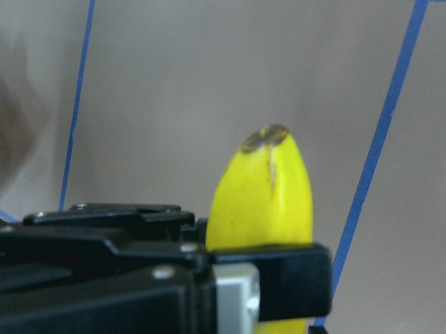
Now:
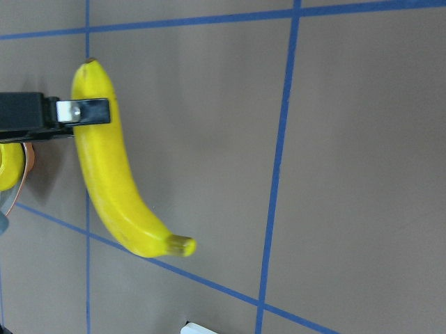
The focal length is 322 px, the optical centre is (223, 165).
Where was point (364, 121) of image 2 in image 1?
out of view
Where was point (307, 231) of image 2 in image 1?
[389, 302]
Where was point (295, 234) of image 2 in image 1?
[369, 302]
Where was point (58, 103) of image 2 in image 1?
moved
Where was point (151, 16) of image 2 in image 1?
out of view
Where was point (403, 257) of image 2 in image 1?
out of view
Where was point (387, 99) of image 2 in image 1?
out of view
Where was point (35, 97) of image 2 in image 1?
moved
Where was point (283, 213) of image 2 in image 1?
[356, 271]
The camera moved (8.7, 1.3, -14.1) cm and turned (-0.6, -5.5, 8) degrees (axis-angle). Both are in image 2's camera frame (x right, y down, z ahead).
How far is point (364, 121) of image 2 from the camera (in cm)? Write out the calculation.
In image 1: out of view, so can't triangulate
Estimated depth ≈ 36.7 cm
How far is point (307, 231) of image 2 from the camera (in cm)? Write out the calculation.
In image 1: (389, 302)
Lens distortion: small
With the camera's turn undone = (389, 302) rotated by (0.6, 5.5, -8) degrees = (448, 278)
Parallax in x = 448 − 307 = 141 px
Pixels from centre = 448 − 223 = 225 px
Depth = (focal length × move right − pixels from centre × move ahead) / parallax = (322 × 8.7 − 225 × (-14.1)) / 141 = (2801.4 − (-3172.5)) / 141 = 5973.9 / 141 = 42.4 cm
